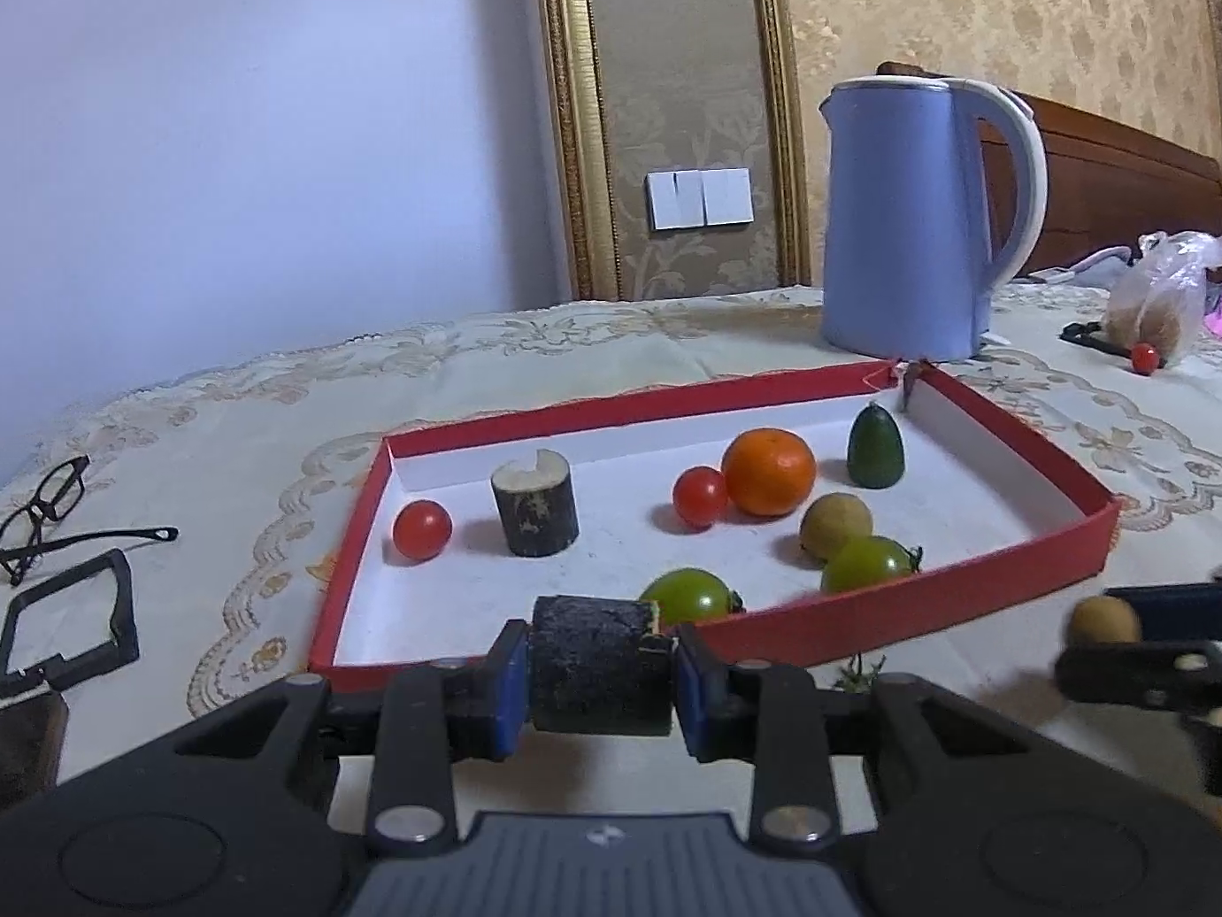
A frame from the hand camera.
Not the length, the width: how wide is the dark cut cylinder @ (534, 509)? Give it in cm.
3
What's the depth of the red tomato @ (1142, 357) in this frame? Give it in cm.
42
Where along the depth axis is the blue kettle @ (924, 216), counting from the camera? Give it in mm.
436
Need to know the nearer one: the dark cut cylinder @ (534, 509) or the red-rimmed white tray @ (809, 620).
red-rimmed white tray
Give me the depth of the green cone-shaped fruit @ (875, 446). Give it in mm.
304
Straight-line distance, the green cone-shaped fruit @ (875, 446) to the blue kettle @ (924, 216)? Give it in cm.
25
